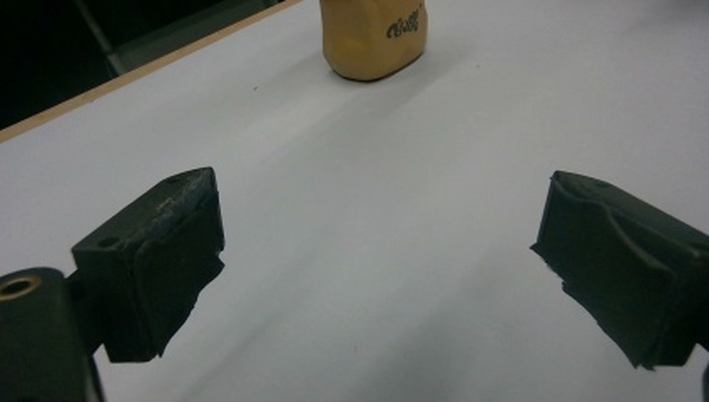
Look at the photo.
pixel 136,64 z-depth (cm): 147
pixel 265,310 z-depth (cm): 15
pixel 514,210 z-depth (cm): 17
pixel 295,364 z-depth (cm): 13
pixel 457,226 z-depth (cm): 17
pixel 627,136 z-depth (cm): 19
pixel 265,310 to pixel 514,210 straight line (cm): 12
